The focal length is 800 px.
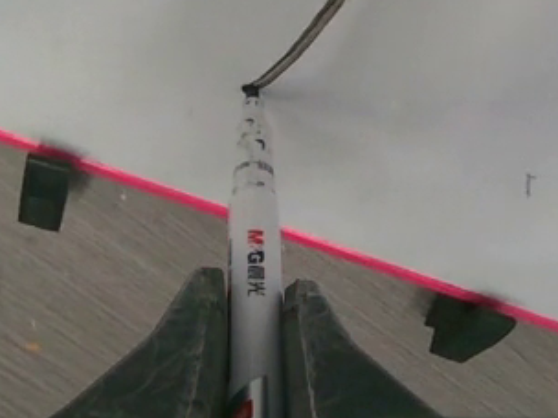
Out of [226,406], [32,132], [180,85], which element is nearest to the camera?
[226,406]

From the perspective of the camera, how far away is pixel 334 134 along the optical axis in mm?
192

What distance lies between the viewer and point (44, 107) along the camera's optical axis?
0.209m

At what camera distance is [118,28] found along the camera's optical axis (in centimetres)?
17.3

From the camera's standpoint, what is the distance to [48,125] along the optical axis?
8.56 inches

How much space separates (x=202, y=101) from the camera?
19.1 cm

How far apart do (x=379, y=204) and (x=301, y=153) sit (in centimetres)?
2.9

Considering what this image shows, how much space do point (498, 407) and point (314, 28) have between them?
0.629 ft

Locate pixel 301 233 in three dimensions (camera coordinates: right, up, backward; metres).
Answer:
(0.007, -0.007, -0.242)

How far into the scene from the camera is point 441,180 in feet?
0.654

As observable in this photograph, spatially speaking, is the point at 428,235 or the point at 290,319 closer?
the point at 290,319

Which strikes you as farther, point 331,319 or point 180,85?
point 180,85

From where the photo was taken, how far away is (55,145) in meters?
0.226

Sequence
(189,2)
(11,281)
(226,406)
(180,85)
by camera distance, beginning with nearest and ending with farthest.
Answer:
(226,406) < (189,2) < (180,85) < (11,281)

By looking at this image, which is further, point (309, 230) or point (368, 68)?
point (309, 230)

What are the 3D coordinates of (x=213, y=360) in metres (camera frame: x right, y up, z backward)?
(-0.009, -0.020, -0.107)

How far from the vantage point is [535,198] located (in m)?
0.197

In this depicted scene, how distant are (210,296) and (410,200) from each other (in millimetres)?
93

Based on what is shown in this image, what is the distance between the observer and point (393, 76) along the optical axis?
0.550 ft

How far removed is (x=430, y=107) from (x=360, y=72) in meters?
0.018

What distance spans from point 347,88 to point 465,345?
11.7 cm

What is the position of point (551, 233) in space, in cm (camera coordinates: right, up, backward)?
(7.2, -0.7, -21.1)

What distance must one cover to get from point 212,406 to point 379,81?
0.093m
